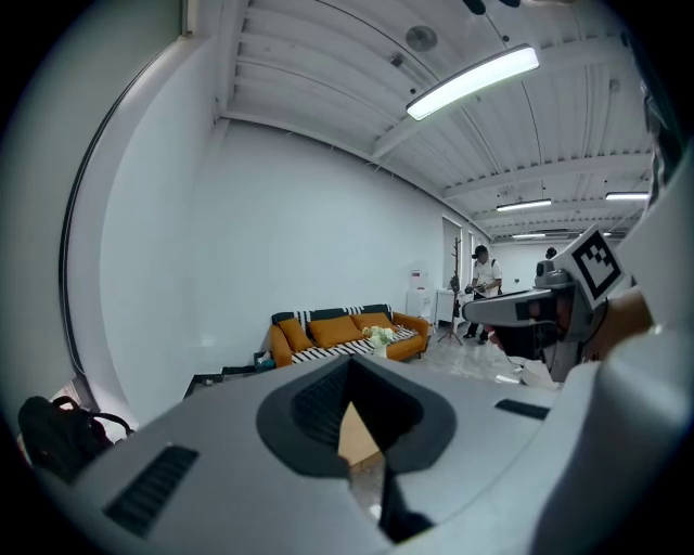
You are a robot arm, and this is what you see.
> Not the pixel distance, the real one: how far is the surface at (373, 244) from the surface at (222, 239) in m?
1.75 m
> 0.68 m: is the surface at (254, 369) farther than that from the camera?
yes
> From the camera, how far is the surface at (222, 239) in m?
1.25 m
> In the actual world, the surface at (422, 157) is how far from the surface at (273, 259) in m?
2.56 m
> distance camera the surface at (422, 157)
Report lengths in m.
2.06 m
> which is nearer, the surface at (248, 152) or the surface at (373, 244)
the surface at (248, 152)
> Estimate how far from the lens the surface at (273, 259) is. Report lengths in m.
1.53 m
